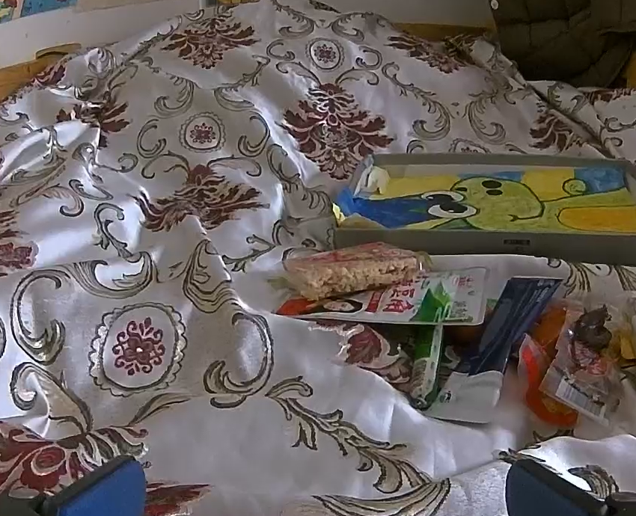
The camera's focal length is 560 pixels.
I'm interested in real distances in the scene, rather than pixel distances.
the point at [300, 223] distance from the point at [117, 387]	12.4 in.
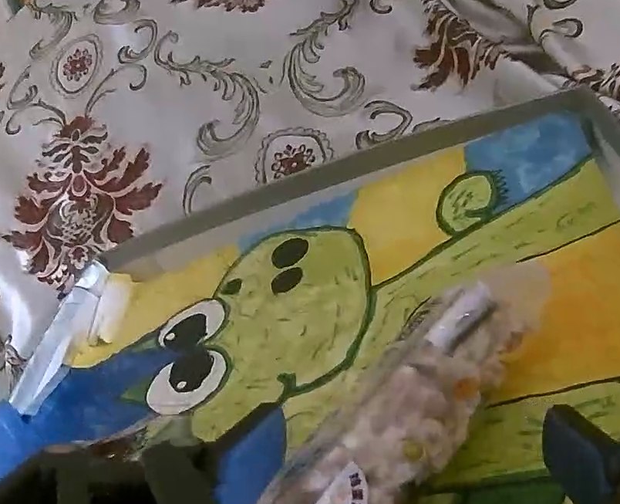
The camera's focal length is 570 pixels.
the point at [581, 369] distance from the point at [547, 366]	0.5 in.
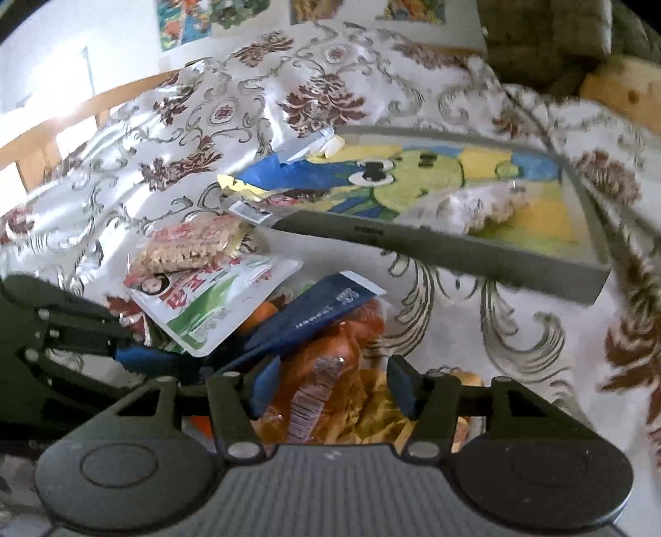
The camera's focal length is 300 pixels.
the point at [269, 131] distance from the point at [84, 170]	11.7 in.
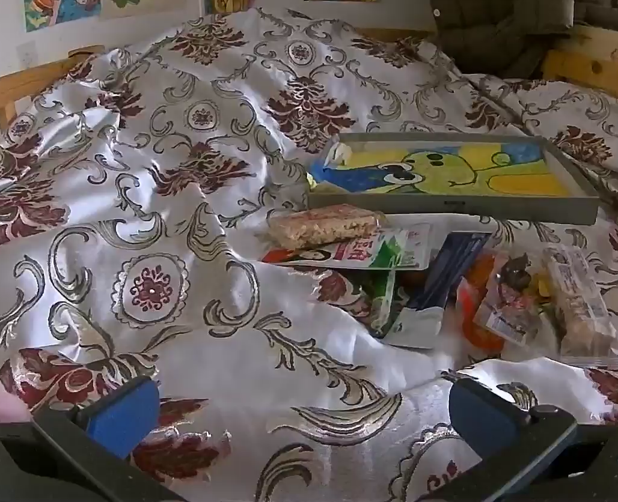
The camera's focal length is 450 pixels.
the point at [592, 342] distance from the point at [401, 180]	14.8 in.
